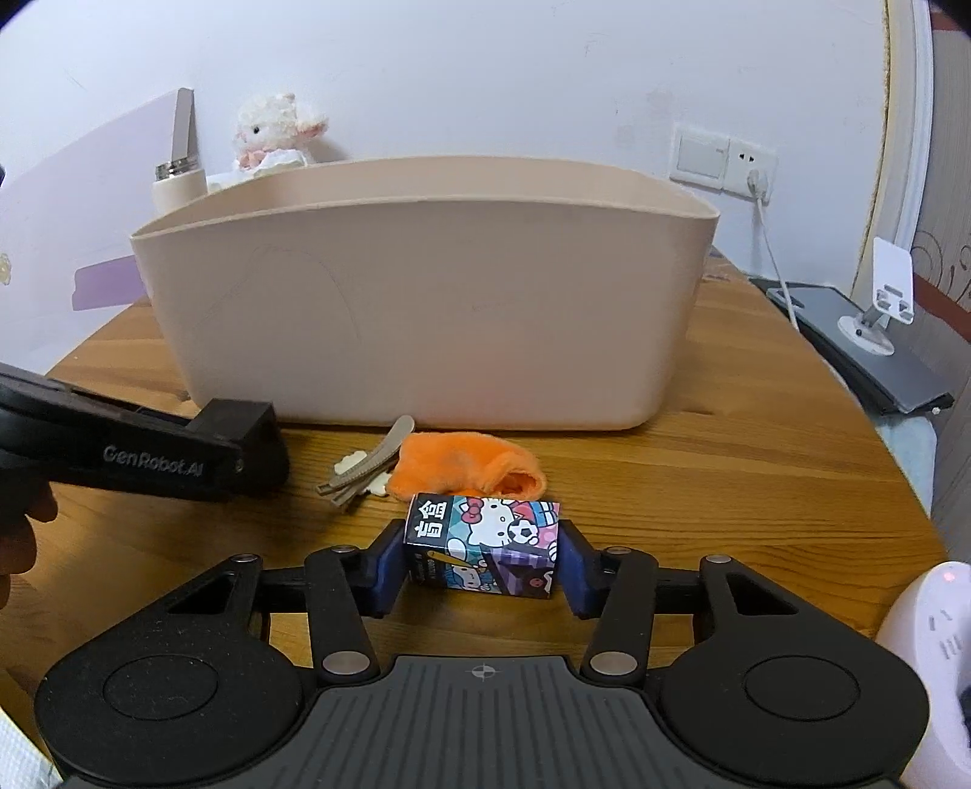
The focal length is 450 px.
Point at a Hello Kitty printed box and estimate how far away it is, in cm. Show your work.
Position in the image: (497, 546)
Opposite edges: (405, 539), (556, 550)
Size in pixels = √((556 - 405)² + (550 - 539)²) = 151 px
Actual size ≈ 4.3 cm
Depth = focal length · actual size / size in pixels = 450 · 4.3 / 151 = 12.8 cm
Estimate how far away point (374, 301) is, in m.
0.17
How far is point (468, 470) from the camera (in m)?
0.17
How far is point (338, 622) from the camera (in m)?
0.07
